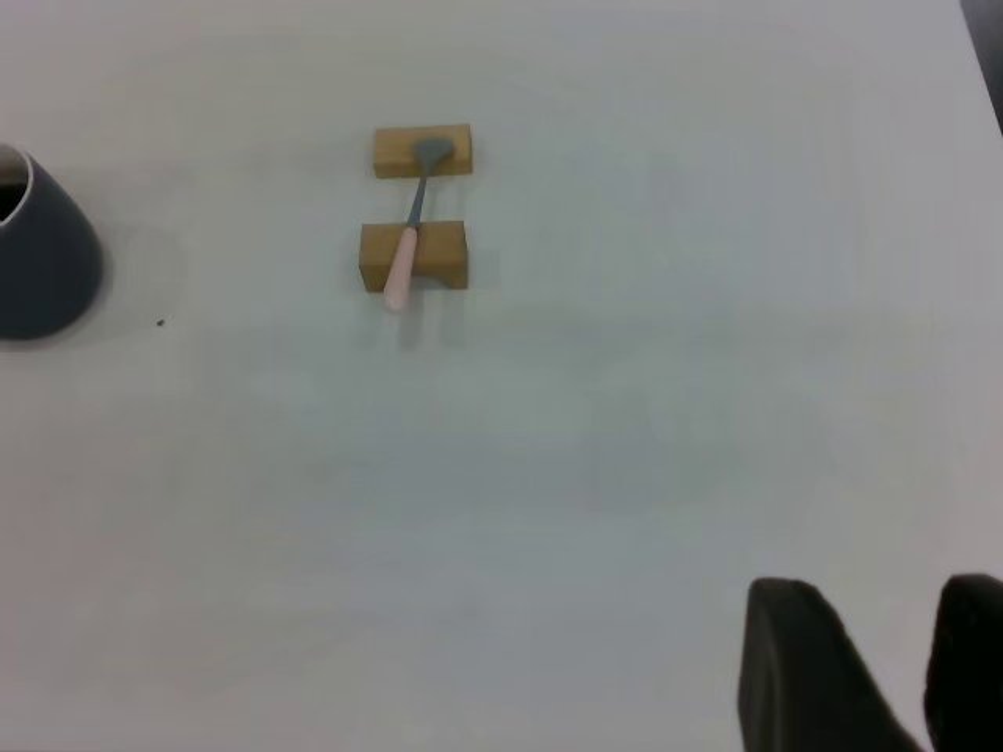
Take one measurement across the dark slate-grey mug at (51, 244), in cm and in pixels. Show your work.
Real span ≈ 9.2 cm
Edge pixels: (51, 177), (51, 334)
Apparent span = 334 - 177 = 157 px
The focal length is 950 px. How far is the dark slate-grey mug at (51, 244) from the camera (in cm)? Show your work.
Distance = focal length · real span / apparent span = 950 · 9.2 / 157 = 55.7 cm
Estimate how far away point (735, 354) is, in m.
0.540
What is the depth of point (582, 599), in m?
0.474
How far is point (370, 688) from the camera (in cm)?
45.7
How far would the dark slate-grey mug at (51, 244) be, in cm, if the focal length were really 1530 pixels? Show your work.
Distance = focal length · real span / apparent span = 1530 · 9.2 / 157 = 89.7 cm
